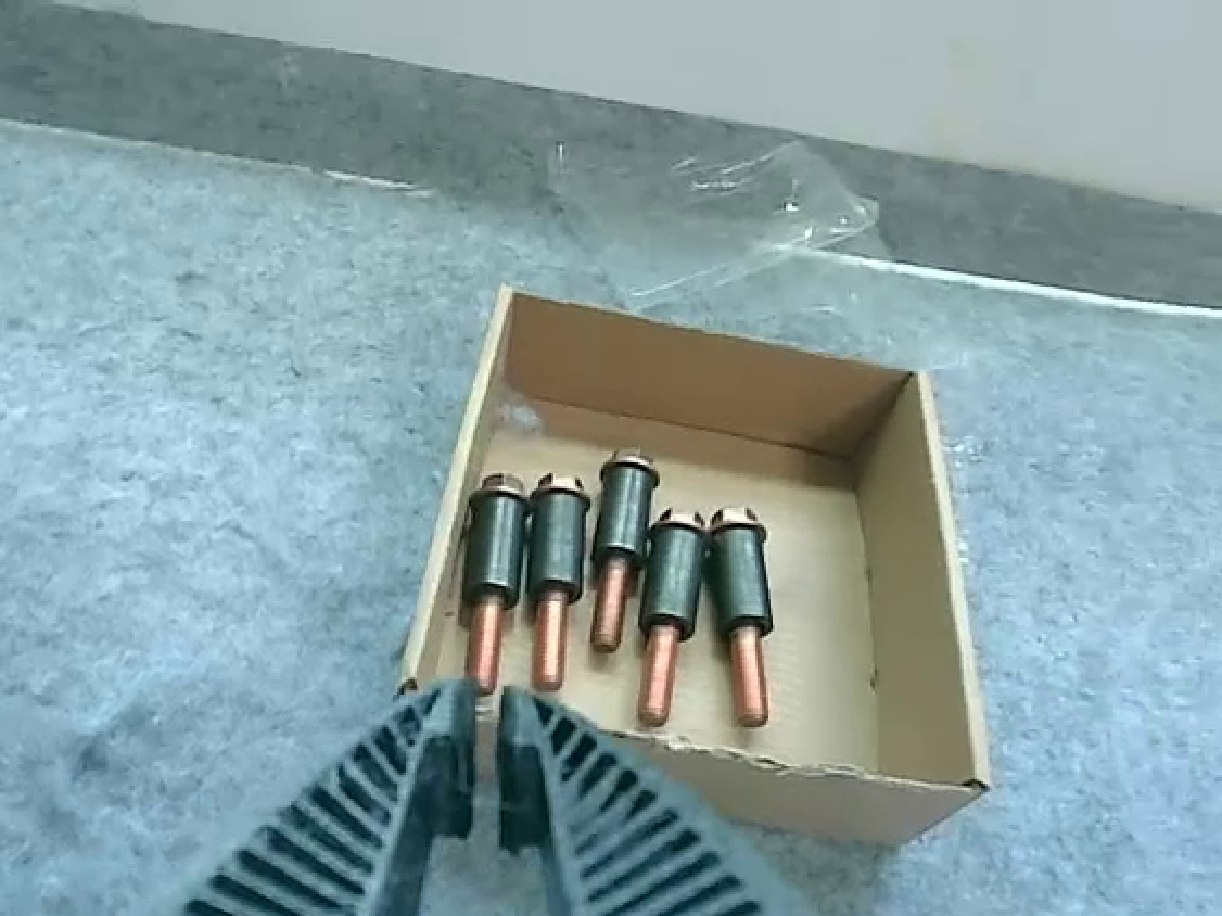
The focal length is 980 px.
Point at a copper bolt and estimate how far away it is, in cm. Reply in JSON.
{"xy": [747, 645], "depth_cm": 30.2}
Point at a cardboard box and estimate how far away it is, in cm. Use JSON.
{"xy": [810, 439], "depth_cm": 36.3}
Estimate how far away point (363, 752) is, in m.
0.112
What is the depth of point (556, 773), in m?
0.109
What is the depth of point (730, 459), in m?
0.359
